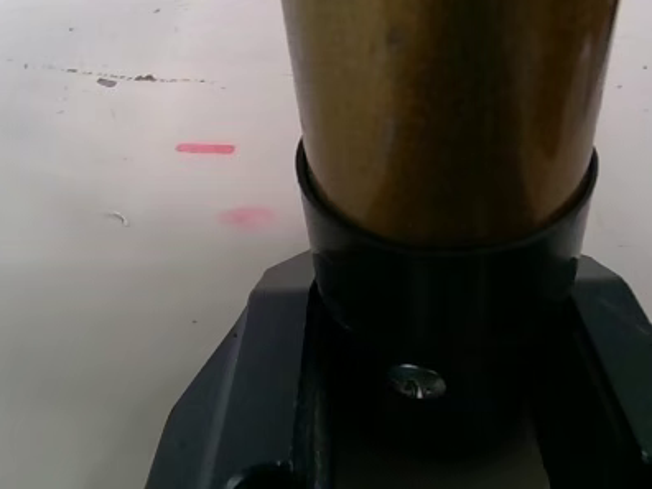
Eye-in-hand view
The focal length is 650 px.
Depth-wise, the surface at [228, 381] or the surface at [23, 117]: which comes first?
The surface at [228, 381].
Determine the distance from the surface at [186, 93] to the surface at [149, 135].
About 15 millimeters.
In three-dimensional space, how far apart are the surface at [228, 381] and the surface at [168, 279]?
About 48 millimeters.
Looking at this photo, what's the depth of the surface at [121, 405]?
About 95 millimeters.
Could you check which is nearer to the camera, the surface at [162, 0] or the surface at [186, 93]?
The surface at [186, 93].
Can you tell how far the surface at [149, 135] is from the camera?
About 133 millimeters.
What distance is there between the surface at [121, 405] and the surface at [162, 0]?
About 111 millimeters.
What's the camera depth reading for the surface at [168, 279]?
About 110 millimeters.
